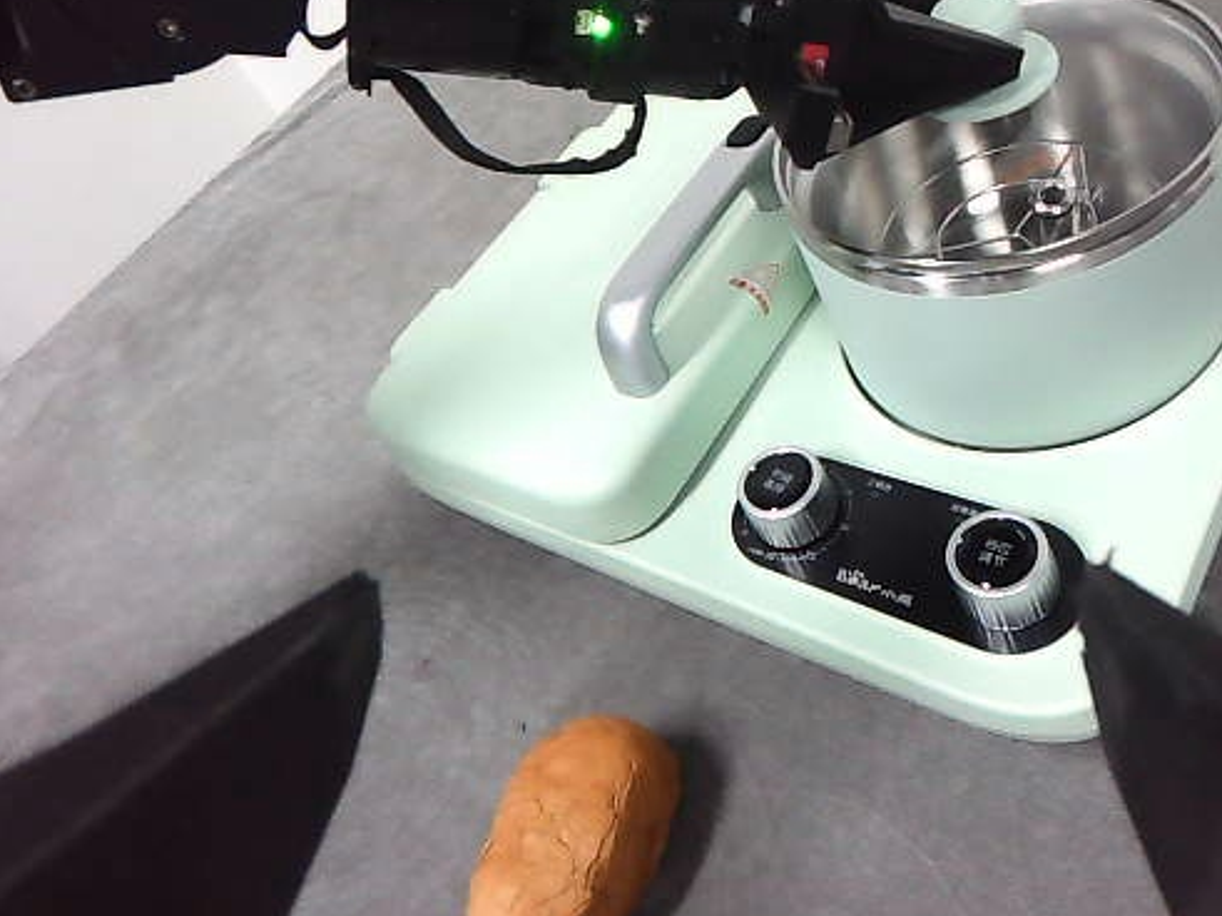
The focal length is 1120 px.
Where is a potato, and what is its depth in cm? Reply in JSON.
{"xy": [578, 832], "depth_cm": 37.7}
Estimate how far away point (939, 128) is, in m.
0.394
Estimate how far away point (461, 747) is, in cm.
47.1
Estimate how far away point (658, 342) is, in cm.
44.2
